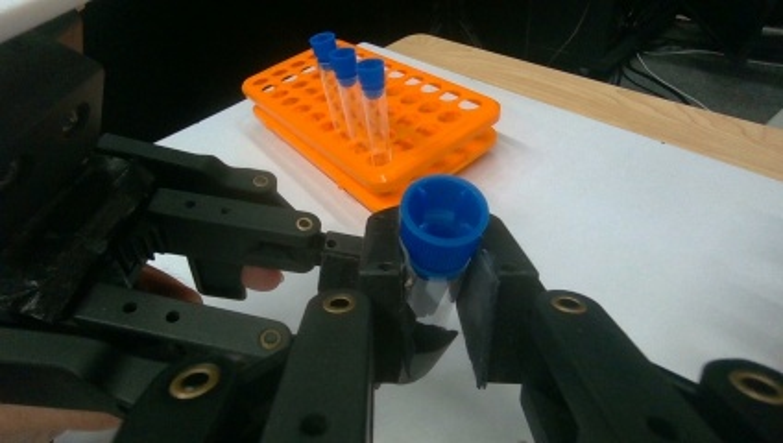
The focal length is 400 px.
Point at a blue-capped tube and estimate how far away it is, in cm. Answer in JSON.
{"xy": [370, 69], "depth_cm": 22.7}
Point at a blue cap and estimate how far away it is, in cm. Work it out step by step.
Location: (444, 209)
Edge pixels: (445, 176), (445, 277)
Span in pixels = 277 - 176 = 101 px
Physical span: about 2.2 cm
Distance from the camera = focal length * physical span / span in pixels = 400 * 2.2 / 101 = 8.7 cm
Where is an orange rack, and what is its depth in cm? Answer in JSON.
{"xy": [444, 115], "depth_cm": 30.7}
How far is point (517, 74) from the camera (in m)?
0.465
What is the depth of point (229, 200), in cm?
12.3
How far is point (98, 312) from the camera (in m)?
0.093
